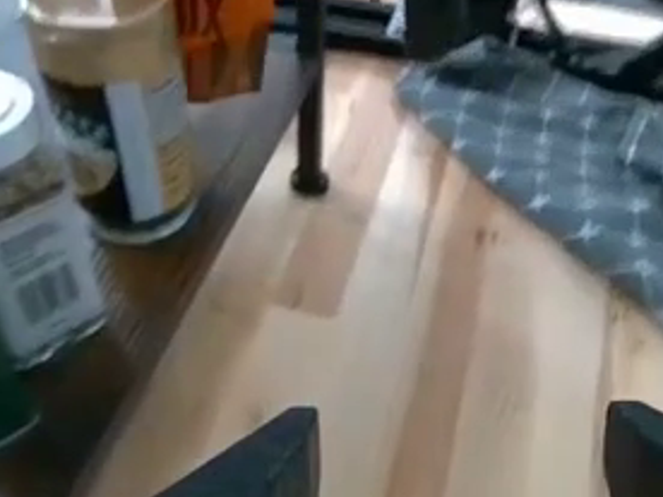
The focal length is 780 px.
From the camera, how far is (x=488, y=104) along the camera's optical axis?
0.667 meters

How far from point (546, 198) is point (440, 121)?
0.405ft

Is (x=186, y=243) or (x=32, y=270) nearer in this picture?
(x=32, y=270)

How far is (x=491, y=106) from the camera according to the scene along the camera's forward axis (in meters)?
0.665

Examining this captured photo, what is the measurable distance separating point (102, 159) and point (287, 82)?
17.6 centimetres

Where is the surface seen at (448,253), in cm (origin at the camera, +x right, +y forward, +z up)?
(8.3, 54.7, -0.4)

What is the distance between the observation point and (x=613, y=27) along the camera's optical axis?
772 mm

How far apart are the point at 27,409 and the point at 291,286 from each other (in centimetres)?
24.5

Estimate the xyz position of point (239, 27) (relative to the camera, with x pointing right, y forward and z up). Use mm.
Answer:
(-45, 395, 108)

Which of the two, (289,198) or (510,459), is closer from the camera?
(510,459)

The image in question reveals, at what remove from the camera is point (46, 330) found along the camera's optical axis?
12.31 inches

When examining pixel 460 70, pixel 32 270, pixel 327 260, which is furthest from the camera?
pixel 460 70

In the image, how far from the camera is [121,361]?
323mm

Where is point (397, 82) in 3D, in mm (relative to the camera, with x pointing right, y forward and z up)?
(59, 695, 145)

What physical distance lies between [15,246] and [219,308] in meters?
0.230

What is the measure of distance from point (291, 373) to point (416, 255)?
13.4 cm

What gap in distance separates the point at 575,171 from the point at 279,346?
27.9 centimetres

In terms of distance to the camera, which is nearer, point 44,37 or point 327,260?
point 44,37

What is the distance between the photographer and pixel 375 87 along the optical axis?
0.708 m

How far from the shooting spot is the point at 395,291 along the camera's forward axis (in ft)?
1.698

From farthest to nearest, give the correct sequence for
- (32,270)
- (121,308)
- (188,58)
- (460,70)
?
(460,70), (188,58), (121,308), (32,270)

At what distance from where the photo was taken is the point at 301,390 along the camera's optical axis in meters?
0.457

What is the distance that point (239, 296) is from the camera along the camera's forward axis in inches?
20.14
